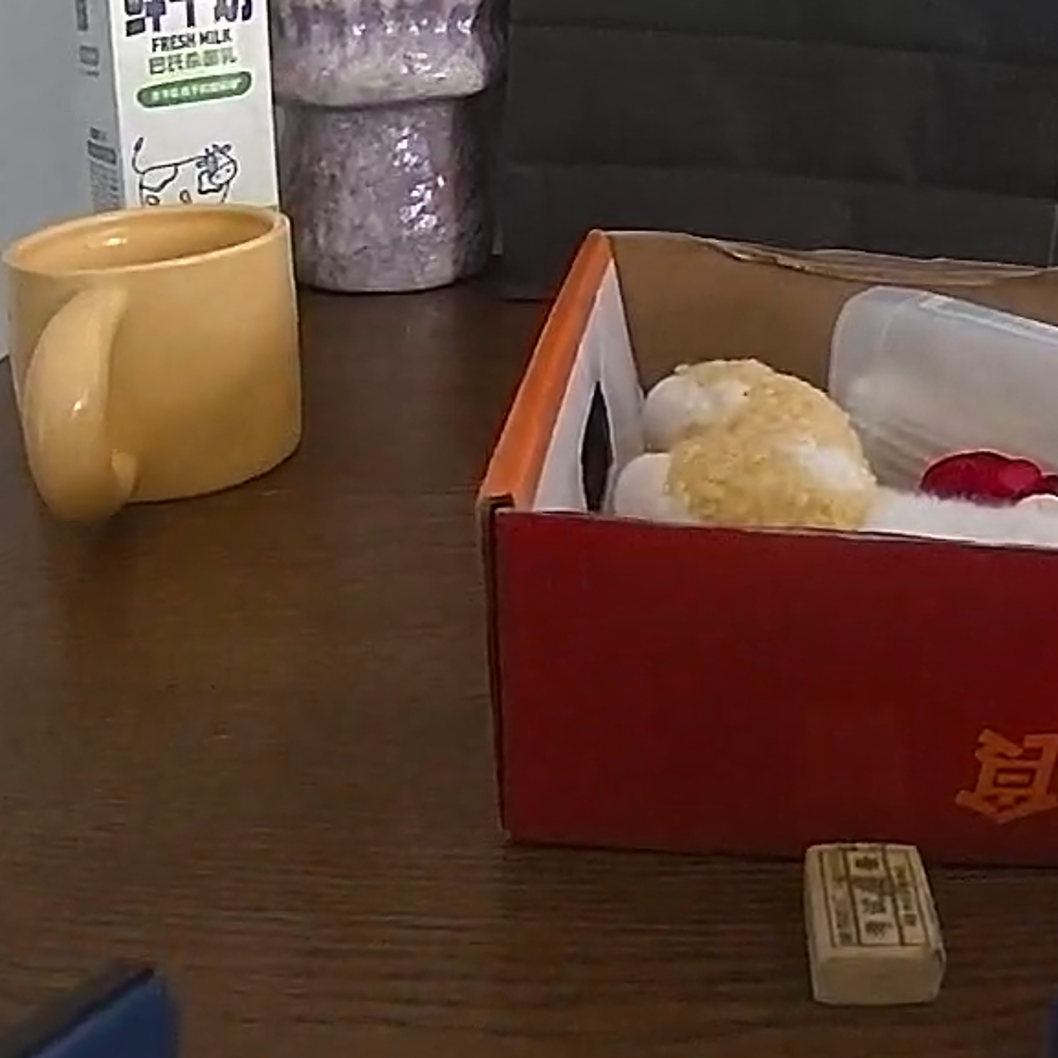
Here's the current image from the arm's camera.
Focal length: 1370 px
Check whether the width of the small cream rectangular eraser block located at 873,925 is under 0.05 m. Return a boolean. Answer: true
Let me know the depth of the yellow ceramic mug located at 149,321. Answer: It's 37.8 cm away.
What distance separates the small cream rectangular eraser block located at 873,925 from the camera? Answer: That's 22.7 cm.
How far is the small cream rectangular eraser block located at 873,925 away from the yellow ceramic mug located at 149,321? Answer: Just about 27.4 cm.
